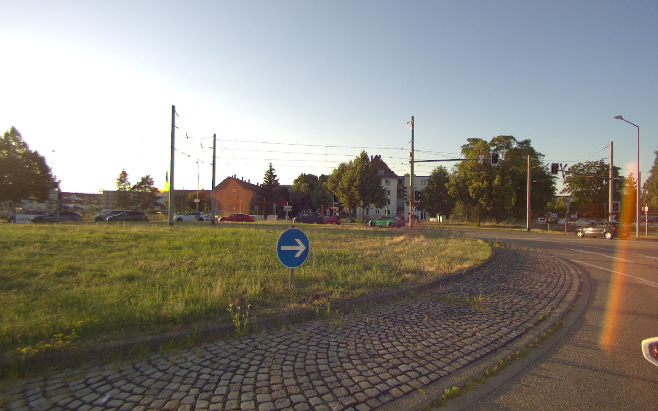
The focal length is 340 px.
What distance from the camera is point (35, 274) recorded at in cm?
569

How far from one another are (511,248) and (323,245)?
24.8 feet

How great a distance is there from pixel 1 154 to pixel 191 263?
6892cm

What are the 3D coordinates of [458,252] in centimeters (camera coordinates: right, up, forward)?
(385, -130, 1023)

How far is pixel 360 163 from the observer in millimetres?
56934

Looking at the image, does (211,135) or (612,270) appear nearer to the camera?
(612,270)

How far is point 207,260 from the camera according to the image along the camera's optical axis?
23.4ft

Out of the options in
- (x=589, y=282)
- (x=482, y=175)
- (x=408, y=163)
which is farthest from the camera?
(x=482, y=175)

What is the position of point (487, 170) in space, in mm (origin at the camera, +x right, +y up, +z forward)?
(21294, 4891, 46189)

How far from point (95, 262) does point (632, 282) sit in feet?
37.2

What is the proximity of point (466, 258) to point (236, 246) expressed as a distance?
20.5 feet

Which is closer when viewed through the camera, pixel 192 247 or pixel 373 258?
pixel 373 258

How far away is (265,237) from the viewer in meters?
12.2

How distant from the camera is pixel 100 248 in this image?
8.94m

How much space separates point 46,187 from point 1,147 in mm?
8684

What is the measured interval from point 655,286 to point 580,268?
1989mm

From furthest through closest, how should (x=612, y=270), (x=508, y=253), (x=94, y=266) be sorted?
(x=508, y=253)
(x=612, y=270)
(x=94, y=266)

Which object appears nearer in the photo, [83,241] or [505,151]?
[83,241]

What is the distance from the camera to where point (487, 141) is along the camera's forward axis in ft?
165

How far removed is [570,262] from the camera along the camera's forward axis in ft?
33.9

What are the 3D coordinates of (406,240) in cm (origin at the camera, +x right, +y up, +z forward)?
(313, -131, 1418)

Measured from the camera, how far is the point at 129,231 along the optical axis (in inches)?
520

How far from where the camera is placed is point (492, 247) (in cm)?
1241
